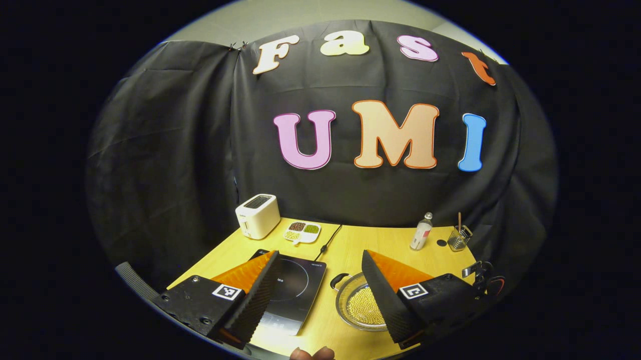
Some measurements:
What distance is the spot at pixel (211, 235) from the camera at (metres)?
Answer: 0.710 metres.
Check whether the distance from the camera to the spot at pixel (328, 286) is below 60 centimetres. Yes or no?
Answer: Yes.
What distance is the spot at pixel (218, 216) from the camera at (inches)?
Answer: 30.2 inches.
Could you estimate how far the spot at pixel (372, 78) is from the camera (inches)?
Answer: 19.2 inches.
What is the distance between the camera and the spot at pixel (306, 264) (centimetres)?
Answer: 45.5 centimetres.
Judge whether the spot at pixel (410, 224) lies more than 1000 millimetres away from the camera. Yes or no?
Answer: No.
